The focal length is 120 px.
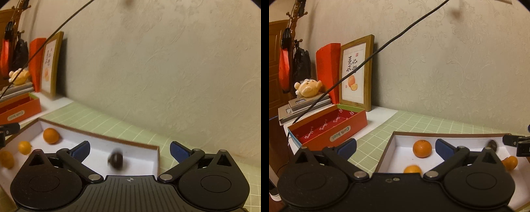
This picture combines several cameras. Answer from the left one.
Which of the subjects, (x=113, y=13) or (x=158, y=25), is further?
(x=113, y=13)

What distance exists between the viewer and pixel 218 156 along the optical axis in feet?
0.224

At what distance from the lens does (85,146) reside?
113 millimetres

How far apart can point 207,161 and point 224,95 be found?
243 mm

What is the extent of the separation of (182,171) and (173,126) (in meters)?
0.286

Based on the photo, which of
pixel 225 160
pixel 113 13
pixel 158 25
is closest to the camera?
pixel 225 160

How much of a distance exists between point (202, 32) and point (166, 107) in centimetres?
22.6

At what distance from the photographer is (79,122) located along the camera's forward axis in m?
0.356

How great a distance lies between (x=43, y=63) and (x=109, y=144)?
687 mm

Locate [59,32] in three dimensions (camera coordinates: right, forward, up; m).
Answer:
(-0.339, 0.415, 0.381)

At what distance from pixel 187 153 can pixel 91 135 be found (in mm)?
208

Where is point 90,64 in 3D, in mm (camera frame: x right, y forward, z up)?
(-155, 429, 184)

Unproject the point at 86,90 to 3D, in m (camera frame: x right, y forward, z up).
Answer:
(-0.185, 0.484, 0.090)

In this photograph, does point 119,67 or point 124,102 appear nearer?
point 119,67

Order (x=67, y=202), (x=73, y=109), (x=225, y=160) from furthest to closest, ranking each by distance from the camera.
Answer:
(x=73, y=109) → (x=225, y=160) → (x=67, y=202)

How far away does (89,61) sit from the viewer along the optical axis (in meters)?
0.427

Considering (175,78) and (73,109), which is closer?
(175,78)

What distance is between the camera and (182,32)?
0.775 ft

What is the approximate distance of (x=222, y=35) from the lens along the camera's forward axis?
183 millimetres

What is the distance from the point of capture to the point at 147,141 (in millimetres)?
304

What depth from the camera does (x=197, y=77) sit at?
25.8cm

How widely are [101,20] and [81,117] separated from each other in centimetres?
35.4

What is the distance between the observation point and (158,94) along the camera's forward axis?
0.330 m
